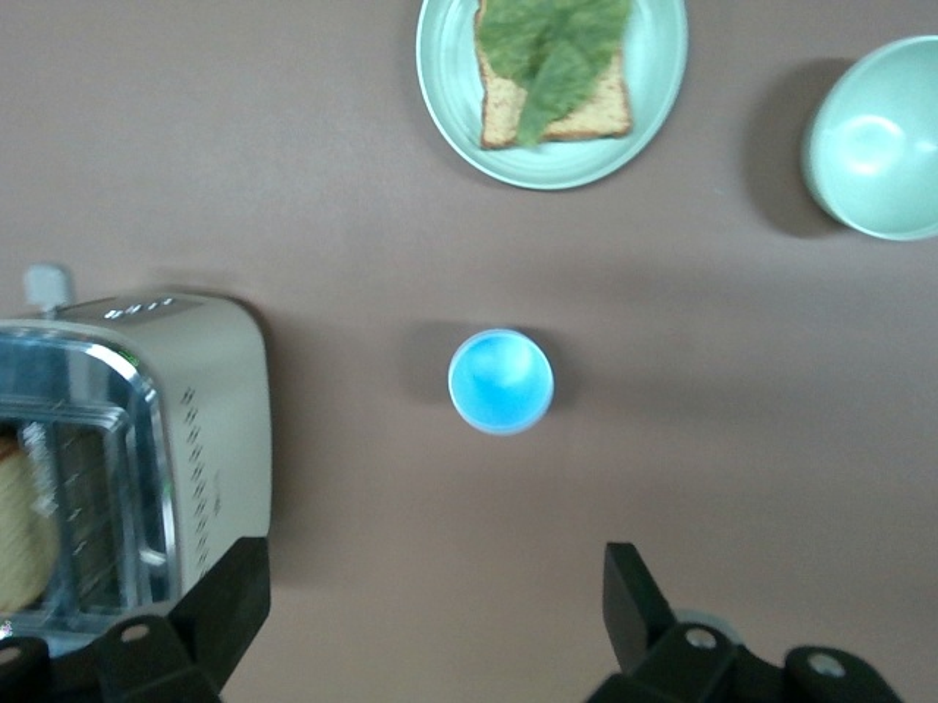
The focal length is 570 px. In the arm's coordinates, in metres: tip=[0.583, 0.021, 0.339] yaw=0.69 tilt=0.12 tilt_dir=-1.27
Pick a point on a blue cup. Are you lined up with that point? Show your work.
Blue cup: pixel (500, 372)
Going straight down, the gripper lands at: (478, 355)
Error right in the picture ≈ 0.019 m
Error up in the picture ≈ -0.017 m
Picture right, in the arm's axes = (cos(yaw), sin(yaw)) = (cos(0.69), sin(0.69)) = (0.771, 0.637)
Picture up, in the arm's axes = (-sin(yaw), cos(yaw)) = (-0.637, 0.771)
Move = error right × picture right + error up × picture up = 0.019 × (0.771, 0.637) + (-0.017) × (-0.637, 0.771) = (0.025, -0.001) m
New position = tip + move = (0.583, 0.021) + (0.025, -0.001) = (0.608, 0.020) m
Distance to move = √(0.025² + (-0.001)²) = 0.025 m
Lined up (within 0.02 m)? 0.025 ≥ 0.02, so no
